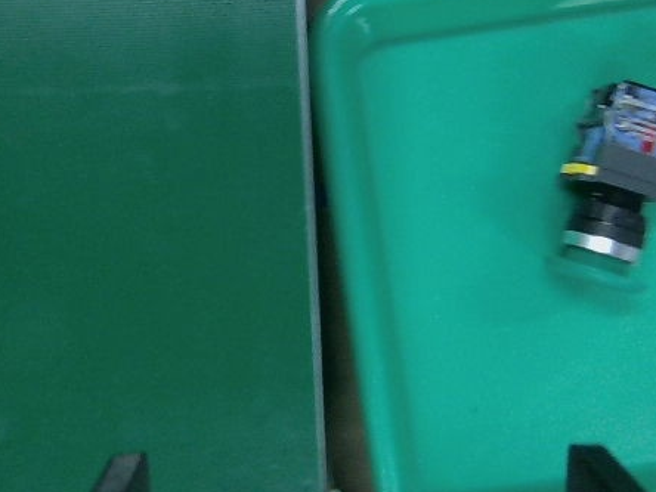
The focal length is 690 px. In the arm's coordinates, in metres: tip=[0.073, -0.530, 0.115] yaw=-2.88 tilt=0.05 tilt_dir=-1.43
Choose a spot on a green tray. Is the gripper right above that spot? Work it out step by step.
Green tray: pixel (458, 70)
Going straight down, the gripper lands at: (331, 340)
Error right in the picture ≈ 0.051 m
Error up in the picture ≈ 0.106 m
Picture right, in the arm's axes = (cos(yaw), sin(yaw)) = (cos(-2.88), sin(-2.88)) = (-0.966, -0.259)
Picture up, in the arm's axes = (-sin(yaw), cos(yaw)) = (0.259, -0.966)
Move = error right × picture right + error up × picture up = 0.051 × (-0.966, -0.259) + 0.106 × (0.259, -0.966) = (-0.022, -0.116) m
New position = tip + move = (0.073, -0.530) + (-0.022, -0.116) = (0.051, -0.646) m
Length of the move = √((-0.022)² + (-0.116)²) = 0.118 m
Lined up (within 0.02 m)? 0.118 ≥ 0.02, so no
